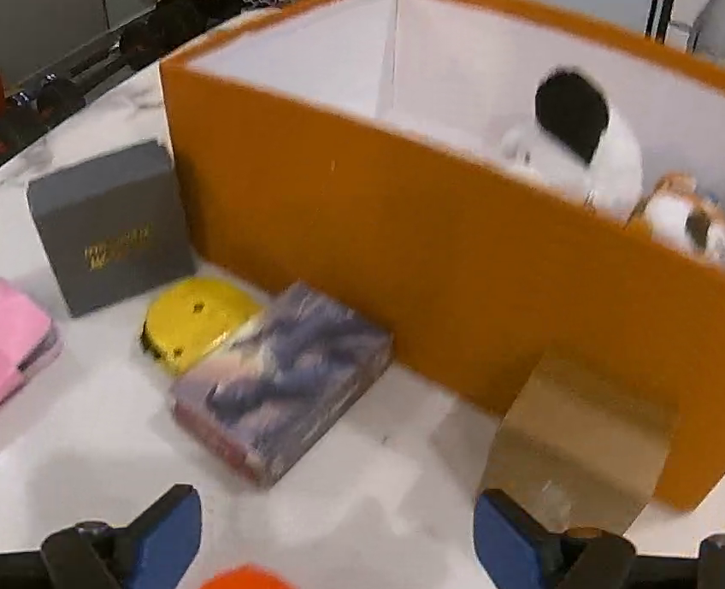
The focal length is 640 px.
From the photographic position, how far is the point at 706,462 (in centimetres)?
21.2

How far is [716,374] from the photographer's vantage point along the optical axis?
190 millimetres

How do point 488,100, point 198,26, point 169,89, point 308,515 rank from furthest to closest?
1. point 198,26
2. point 488,100
3. point 169,89
4. point 308,515

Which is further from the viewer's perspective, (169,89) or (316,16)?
(316,16)

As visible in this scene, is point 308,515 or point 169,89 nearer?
point 308,515

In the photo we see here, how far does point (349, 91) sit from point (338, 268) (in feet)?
0.595

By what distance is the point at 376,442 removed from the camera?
264 millimetres

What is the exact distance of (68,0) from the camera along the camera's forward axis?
216.7cm

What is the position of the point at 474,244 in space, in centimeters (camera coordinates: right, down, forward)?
(4.0, -1.8, 22.5)

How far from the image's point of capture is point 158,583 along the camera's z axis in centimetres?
9.9

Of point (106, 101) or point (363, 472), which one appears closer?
point (363, 472)

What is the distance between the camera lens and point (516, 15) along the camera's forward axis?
1.213 ft

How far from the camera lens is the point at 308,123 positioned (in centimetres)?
24.0

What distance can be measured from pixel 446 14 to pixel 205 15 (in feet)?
8.240

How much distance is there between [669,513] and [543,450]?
0.090m

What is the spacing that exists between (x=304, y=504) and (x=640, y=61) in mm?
306

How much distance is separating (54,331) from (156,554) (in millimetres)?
227

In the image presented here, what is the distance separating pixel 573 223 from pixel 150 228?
20.0 cm

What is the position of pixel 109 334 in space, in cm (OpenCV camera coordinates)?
(-12.7, 1.9, 30.5)

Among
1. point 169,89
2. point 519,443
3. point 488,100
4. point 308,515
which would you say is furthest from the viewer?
point 488,100

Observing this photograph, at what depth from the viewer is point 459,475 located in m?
0.252

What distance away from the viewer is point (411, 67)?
0.436 metres

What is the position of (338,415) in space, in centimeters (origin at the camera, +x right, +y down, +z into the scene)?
(-1.0, 5.1, 26.7)
